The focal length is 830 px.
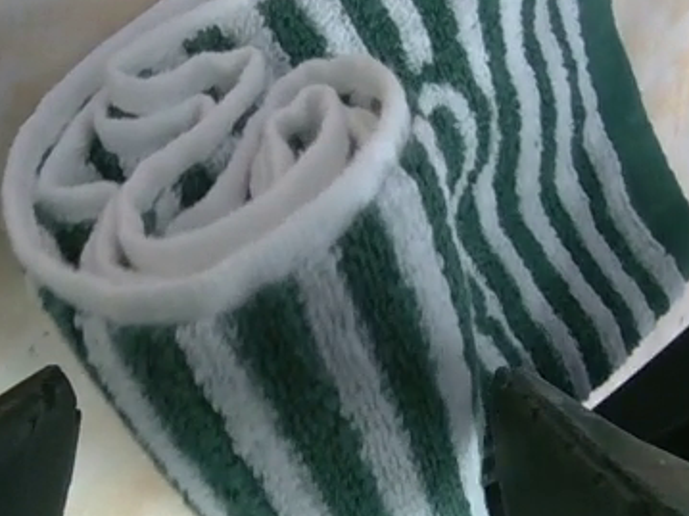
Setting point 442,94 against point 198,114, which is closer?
point 198,114

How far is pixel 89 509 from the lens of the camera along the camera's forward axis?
18.8 cm

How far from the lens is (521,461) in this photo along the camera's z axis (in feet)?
0.43

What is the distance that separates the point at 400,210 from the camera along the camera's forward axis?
127 mm

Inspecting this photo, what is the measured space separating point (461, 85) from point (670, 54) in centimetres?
18.4

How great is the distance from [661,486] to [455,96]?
116 millimetres

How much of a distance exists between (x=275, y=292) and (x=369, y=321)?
19 millimetres

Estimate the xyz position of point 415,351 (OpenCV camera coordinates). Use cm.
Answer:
(1.2, 1.6, 13.9)

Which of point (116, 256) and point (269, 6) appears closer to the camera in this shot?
point (116, 256)

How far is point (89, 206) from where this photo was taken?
0.13 metres

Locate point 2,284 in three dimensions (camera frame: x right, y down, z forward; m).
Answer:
(-0.064, 0.005, 0.151)

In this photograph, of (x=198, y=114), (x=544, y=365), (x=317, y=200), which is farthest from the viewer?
(x=544, y=365)

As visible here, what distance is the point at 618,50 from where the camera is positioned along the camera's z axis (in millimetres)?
251

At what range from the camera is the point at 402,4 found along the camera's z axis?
6.87 inches

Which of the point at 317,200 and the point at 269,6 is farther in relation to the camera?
the point at 269,6

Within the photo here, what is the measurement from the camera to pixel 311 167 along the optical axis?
0.12 m

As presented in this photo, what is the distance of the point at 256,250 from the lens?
11.4 centimetres

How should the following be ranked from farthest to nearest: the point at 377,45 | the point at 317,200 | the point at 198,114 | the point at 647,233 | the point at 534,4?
the point at 647,233 → the point at 534,4 → the point at 377,45 → the point at 198,114 → the point at 317,200

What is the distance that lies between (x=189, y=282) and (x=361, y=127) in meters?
0.04

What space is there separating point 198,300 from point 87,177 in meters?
0.04

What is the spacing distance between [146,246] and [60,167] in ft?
0.09

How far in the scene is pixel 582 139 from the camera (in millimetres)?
250

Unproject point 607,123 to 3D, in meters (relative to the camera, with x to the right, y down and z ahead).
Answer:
(0.078, -0.040, 0.255)
